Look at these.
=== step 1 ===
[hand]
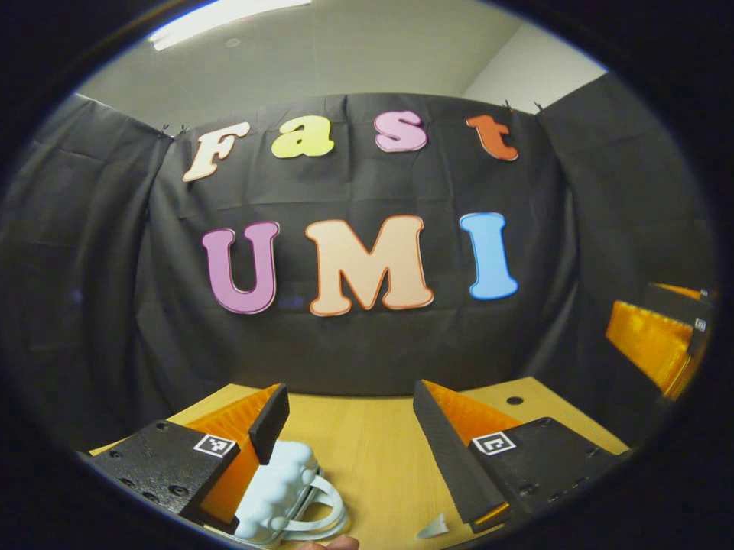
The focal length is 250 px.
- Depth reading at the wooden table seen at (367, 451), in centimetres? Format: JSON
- {"answer_cm": 40.2}
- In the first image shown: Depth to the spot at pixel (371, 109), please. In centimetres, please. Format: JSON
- {"answer_cm": 68.3}
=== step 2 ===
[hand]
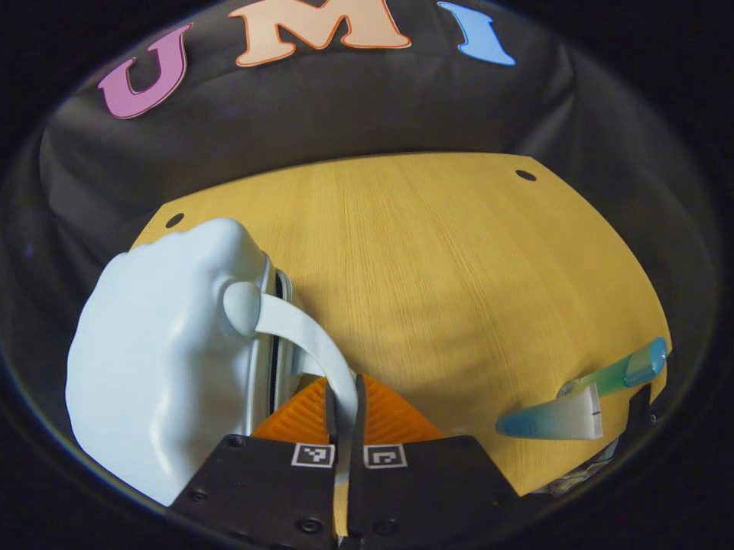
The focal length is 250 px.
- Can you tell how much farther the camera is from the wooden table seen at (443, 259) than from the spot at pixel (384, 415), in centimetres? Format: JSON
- {"answer_cm": 19.7}
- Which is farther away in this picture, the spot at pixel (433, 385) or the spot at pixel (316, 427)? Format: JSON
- {"answer": "spot at pixel (433, 385)"}
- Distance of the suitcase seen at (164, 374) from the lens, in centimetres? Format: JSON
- {"answer_cm": 8.4}
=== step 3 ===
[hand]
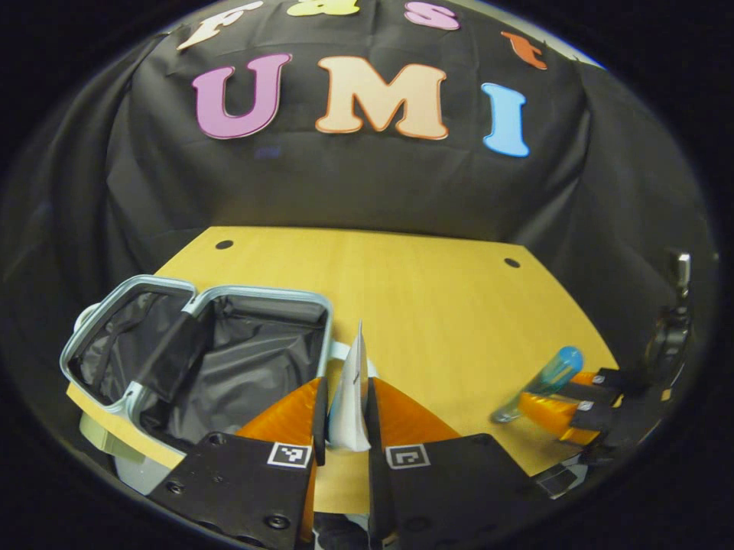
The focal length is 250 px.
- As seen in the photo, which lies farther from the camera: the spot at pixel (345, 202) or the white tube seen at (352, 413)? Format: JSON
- {"answer": "spot at pixel (345, 202)"}
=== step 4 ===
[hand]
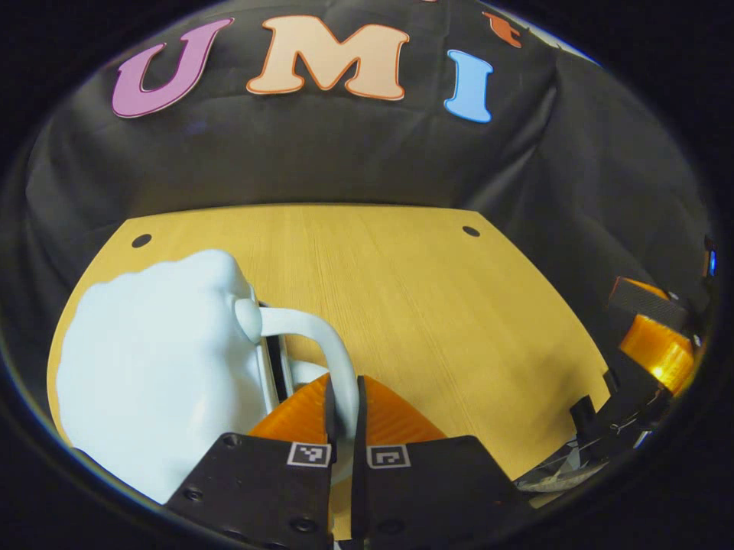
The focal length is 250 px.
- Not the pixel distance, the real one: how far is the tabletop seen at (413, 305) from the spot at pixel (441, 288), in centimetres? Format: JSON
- {"answer_cm": 8.3}
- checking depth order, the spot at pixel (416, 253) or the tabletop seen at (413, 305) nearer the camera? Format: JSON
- {"answer": "tabletop seen at (413, 305)"}
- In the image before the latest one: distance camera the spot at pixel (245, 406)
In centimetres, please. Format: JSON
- {"answer_cm": 24.4}
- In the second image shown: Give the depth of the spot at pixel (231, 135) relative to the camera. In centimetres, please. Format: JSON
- {"answer_cm": 41.0}
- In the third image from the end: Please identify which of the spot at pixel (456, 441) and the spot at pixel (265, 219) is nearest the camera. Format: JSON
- {"answer": "spot at pixel (456, 441)"}
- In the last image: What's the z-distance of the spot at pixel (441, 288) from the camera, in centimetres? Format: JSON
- {"answer_cm": 42.9}
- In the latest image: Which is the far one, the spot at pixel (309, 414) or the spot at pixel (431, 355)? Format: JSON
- {"answer": "spot at pixel (431, 355)"}
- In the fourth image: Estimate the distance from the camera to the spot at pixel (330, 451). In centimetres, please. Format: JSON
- {"answer_cm": 6.2}
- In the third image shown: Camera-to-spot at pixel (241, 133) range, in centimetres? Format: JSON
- {"answer_cm": 49.4}
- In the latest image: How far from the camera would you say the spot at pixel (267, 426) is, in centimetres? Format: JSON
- {"answer_cm": 7.7}
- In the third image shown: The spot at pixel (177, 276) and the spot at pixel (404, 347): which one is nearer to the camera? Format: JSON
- {"answer": "spot at pixel (404, 347)"}
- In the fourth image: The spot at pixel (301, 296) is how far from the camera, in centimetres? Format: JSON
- {"answer_cm": 35.9}
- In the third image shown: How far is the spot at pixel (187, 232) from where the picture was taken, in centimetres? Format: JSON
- {"answer_cm": 69.8}
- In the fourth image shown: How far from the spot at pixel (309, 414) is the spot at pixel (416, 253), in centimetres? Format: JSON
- {"answer_cm": 44.8}
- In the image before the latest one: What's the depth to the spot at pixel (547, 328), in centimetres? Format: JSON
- {"answer_cm": 41.5}
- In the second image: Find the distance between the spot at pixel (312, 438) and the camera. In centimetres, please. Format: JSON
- {"answer_cm": 7.5}
